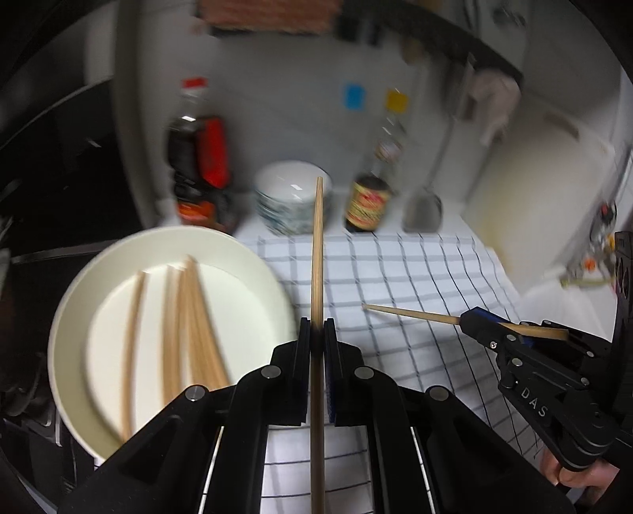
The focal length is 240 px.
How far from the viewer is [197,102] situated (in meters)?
0.235

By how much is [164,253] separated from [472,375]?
465mm

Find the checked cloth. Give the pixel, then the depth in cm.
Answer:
(415,285), 37.1 cm

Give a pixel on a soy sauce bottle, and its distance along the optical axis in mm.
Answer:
[370, 194], 374 mm

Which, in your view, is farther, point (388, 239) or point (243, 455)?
point (388, 239)

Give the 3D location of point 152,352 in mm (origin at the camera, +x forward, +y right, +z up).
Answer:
(216, -184, -99)

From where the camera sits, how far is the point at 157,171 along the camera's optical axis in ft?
1.163

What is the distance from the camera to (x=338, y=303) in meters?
0.330

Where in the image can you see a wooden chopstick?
[317, 253]

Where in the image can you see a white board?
(526,190)

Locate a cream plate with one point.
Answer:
[75,316]

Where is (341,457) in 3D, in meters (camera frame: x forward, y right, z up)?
(0.191, 0.026, -0.198)

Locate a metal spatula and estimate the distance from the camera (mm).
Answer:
(423, 210), 419 mm

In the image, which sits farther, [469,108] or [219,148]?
[469,108]

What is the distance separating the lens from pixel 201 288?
28.6 cm

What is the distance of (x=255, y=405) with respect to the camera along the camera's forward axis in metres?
0.060

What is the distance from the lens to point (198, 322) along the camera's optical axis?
0.250m

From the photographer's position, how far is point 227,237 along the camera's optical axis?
0.902ft

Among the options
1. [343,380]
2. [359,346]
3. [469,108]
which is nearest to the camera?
[343,380]

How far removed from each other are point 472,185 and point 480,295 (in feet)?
0.989

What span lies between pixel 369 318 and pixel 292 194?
0.207 meters

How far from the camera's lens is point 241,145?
36.6 cm
